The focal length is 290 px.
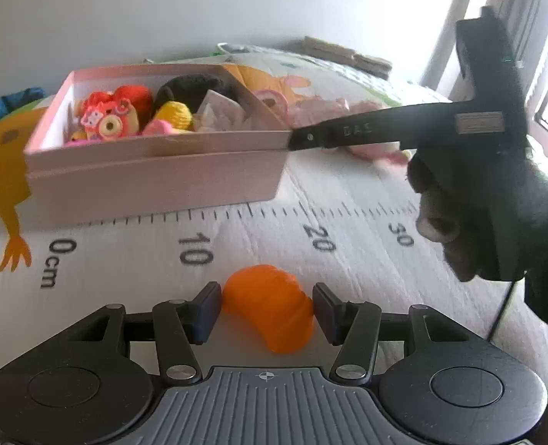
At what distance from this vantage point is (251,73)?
0.46 meters

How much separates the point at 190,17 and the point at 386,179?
3.131 ft

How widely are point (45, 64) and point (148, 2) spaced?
44.2cm

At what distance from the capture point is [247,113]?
0.26 m

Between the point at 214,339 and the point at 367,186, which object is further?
the point at 367,186

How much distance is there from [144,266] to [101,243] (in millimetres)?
39

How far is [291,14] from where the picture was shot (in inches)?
38.02

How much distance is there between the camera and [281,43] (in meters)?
1.04

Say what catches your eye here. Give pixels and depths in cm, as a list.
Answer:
- play mat (303, 234): 23.6 cm
- pink box (157, 173): 18.5 cm
- orange ridged toy (269, 308): 12.6 cm

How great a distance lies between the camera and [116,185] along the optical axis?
0.18 m

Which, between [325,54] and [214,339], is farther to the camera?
[325,54]

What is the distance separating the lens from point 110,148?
0.16 metres

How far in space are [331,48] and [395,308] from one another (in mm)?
1076

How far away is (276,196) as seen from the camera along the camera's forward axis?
0.26 m

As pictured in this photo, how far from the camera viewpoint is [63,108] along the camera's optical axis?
21.3cm

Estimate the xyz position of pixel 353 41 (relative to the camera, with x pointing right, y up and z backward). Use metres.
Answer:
(0.392, 0.878, -1.165)

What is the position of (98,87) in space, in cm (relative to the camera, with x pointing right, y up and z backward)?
(-20.6, 15.9, -26.6)
